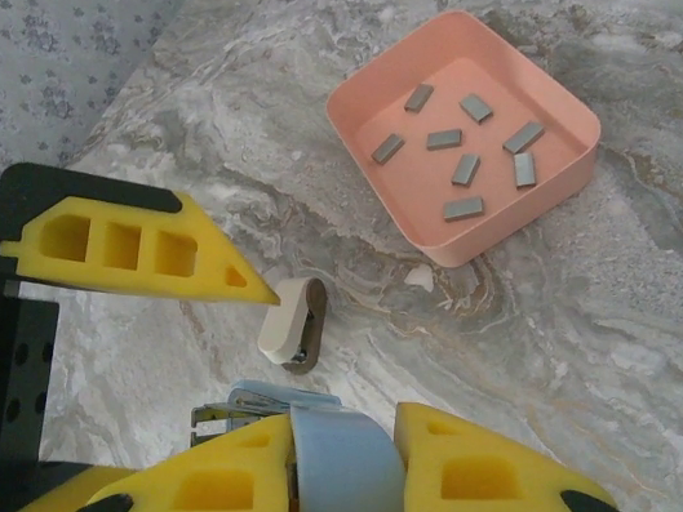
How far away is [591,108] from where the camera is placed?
34.2cm

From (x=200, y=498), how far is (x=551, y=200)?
0.945 ft

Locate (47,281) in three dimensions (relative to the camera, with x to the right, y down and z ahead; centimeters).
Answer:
(-7.2, 0.6, 12.2)

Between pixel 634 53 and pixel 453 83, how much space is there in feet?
0.419

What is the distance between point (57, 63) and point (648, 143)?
693 millimetres

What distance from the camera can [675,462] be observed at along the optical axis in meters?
0.239

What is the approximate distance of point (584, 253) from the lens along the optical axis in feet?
0.989

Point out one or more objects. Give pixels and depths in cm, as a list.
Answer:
- orange tray [518,210]: 29.8 cm
- stapler [335,486]: 7.3 cm
- table [646,324]: 27.0 cm

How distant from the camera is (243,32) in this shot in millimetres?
594

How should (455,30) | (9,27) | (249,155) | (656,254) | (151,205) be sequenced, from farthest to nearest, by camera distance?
(9,27) → (249,155) → (455,30) → (656,254) → (151,205)

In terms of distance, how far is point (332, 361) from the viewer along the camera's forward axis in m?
0.345

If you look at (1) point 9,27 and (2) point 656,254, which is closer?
(2) point 656,254

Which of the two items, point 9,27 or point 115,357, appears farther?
point 9,27

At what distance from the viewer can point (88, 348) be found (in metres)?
0.464

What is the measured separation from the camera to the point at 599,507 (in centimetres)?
6.0

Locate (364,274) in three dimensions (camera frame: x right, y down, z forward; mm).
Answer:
(17, 13, 364)

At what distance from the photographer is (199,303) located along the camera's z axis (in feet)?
1.396

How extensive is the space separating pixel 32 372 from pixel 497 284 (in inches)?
9.95
